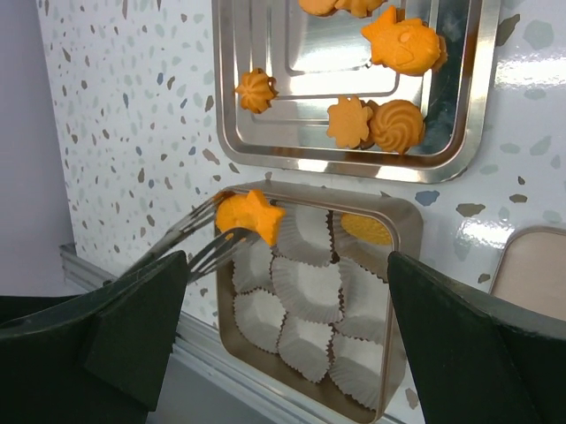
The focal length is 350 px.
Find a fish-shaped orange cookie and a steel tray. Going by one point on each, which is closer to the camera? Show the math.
Fish-shaped orange cookie: pixel (405, 46), depth ≈ 24.2 cm
Steel tray: pixel (317, 56), depth ≈ 30.4 cm
Depths: 24.2 < 30.4
Closer to the camera: fish-shaped orange cookie
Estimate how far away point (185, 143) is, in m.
0.435
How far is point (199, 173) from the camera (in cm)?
43.0
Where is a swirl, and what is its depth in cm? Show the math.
Location: (395, 125)
Opposite edges: (370, 127), (424, 127)
Apparent span = 424 - 370 = 54 px
Physical span ≈ 4.0 cm
Depth = focal length × physical span / apparent span = 350 × 4.0 / 54 = 25.9 cm
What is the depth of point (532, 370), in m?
0.061
